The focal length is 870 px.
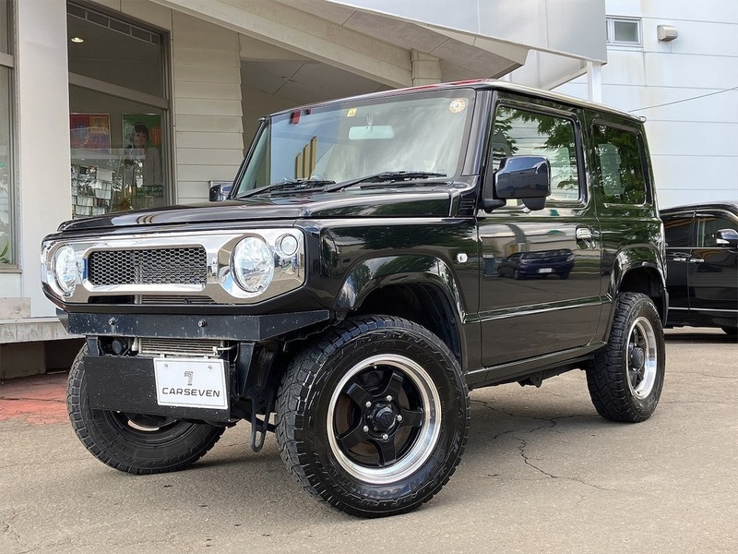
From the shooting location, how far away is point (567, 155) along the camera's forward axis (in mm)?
5012

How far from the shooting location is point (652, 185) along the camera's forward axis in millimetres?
5891

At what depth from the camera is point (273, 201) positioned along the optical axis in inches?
149

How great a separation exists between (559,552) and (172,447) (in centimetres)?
219

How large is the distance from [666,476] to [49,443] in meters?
3.68

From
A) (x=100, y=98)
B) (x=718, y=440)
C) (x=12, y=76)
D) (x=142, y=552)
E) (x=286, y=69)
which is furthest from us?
(x=286, y=69)

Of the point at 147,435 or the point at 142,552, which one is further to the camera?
the point at 147,435

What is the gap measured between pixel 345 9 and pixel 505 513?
322 inches

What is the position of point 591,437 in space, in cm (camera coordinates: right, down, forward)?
(133, 95, 516)

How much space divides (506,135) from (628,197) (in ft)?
4.73

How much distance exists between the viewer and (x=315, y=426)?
3.33m

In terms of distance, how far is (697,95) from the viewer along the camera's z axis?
2495 centimetres

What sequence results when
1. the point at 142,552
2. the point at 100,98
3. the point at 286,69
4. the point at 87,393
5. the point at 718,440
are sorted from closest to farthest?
1. the point at 142,552
2. the point at 87,393
3. the point at 718,440
4. the point at 100,98
5. the point at 286,69

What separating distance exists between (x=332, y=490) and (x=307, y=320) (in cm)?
67

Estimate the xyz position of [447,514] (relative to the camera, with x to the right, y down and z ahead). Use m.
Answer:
(0.33, 0.99, 3.60)

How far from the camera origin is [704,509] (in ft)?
11.8

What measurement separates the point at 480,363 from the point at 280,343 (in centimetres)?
112

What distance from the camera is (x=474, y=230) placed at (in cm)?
405

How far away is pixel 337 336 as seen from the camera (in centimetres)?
343

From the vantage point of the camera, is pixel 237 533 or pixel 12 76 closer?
pixel 237 533

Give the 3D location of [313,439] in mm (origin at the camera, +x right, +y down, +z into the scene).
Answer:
(-214, 620, 3320)

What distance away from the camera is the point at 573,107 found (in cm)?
509
